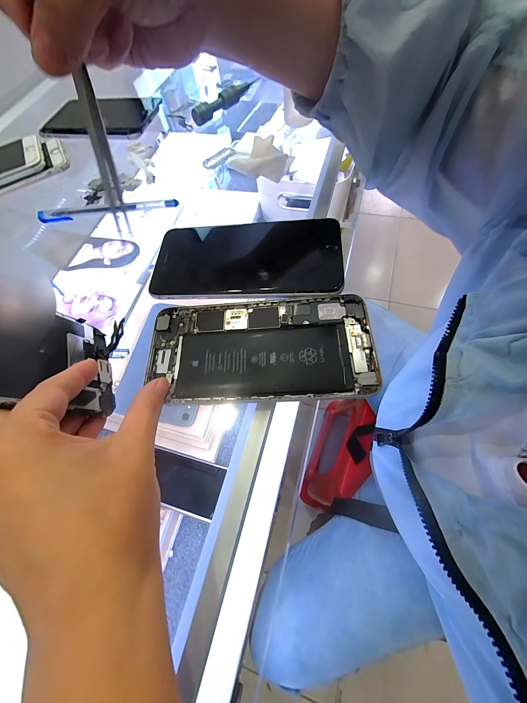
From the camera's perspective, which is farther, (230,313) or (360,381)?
(230,313)

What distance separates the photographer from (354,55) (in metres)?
0.163

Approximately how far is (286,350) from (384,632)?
0.439 meters

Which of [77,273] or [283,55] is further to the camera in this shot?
[77,273]

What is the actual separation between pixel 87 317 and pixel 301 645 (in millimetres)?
637

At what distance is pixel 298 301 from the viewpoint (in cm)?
19.6

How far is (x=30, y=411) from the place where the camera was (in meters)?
0.111

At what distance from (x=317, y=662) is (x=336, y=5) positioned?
672mm

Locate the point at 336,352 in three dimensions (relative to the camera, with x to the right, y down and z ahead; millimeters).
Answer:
(50, 1, 175)

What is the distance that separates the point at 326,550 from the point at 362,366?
0.412 meters

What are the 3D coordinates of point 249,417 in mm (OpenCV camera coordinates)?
(-10, 46, 180)

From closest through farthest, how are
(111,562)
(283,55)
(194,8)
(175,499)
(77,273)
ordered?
1. (111,562)
2. (194,8)
3. (283,55)
4. (175,499)
5. (77,273)

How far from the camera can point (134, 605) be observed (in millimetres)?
97

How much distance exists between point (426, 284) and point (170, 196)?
42.33 inches

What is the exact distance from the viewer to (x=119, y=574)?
0.096 meters

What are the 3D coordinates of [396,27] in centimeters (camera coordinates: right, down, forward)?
(8.4, -20.4, 16.3)

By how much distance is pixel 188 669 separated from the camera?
128 millimetres

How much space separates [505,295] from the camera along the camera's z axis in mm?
189

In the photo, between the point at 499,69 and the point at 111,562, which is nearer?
the point at 111,562

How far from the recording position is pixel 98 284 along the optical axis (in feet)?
1.727

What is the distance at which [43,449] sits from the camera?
0.337 ft

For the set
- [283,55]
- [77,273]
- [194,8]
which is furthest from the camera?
[77,273]

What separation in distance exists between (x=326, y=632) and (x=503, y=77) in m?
0.611
